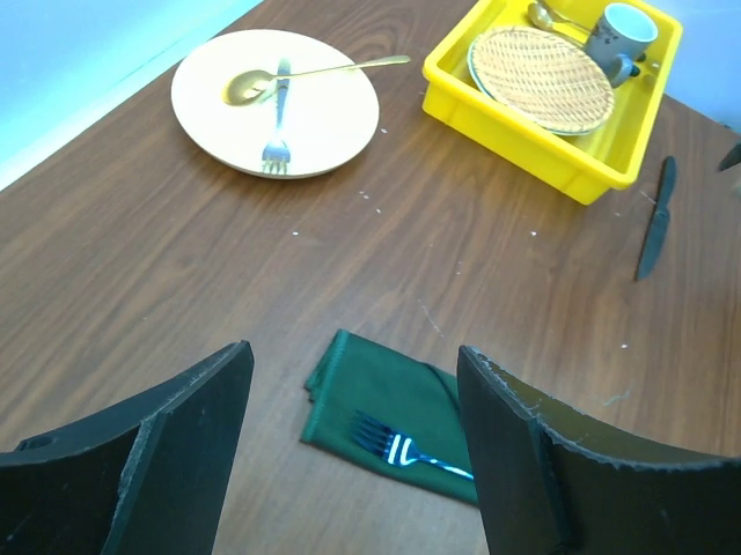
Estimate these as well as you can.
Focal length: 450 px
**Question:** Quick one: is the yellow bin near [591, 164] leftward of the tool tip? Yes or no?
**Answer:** no

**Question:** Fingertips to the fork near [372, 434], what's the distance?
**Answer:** About 20.6 centimetres straight-line.

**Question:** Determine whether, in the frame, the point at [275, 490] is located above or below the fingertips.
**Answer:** The point at [275, 490] appears below the fingertips in the frame.

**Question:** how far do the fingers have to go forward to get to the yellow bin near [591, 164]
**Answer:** Approximately 30.3 centimetres.

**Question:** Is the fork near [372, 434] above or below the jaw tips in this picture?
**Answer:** The fork near [372, 434] appears below the jaw tips in the picture.

